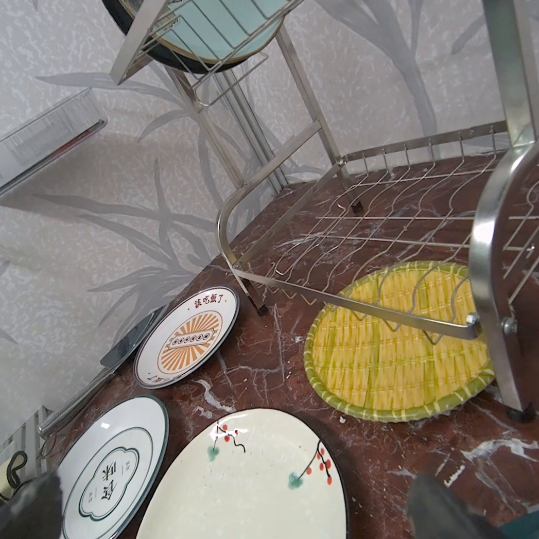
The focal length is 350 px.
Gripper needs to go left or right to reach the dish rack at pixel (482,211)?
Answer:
right
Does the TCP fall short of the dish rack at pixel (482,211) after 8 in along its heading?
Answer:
no
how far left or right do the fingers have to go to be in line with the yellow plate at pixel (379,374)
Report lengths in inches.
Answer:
right 5 in
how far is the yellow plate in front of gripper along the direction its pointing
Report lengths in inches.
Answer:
7 in
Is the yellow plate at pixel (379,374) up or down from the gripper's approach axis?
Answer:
down
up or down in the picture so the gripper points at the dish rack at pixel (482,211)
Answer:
up
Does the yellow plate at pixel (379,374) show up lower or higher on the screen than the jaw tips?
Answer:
higher
